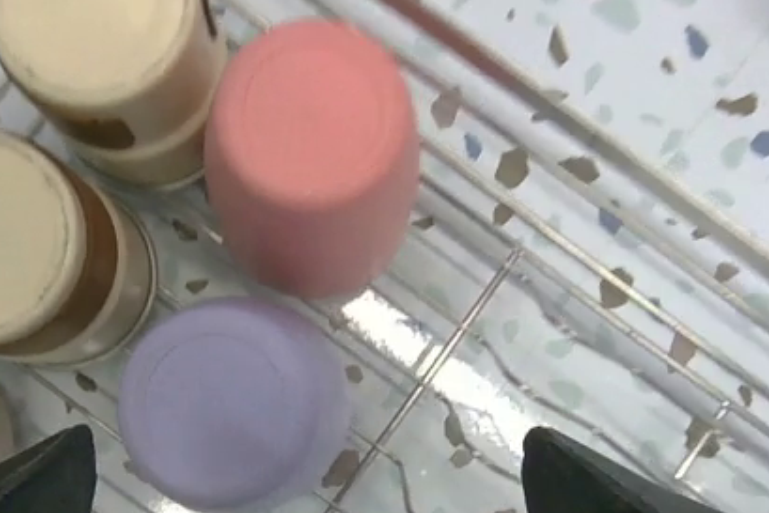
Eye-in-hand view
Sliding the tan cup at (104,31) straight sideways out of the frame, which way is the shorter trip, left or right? left
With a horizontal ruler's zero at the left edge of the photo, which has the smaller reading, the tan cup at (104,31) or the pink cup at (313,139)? the tan cup
